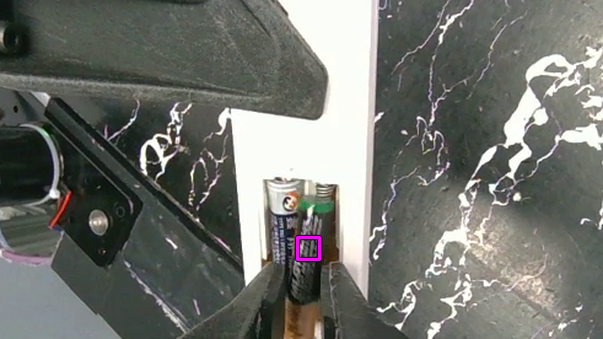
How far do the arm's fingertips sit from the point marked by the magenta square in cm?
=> 1.0 centimetres
